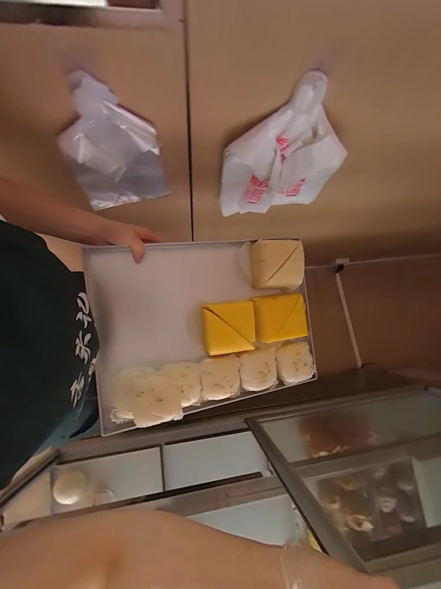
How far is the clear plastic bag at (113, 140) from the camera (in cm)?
44.4
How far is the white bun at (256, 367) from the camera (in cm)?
49.1
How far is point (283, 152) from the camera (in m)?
0.481
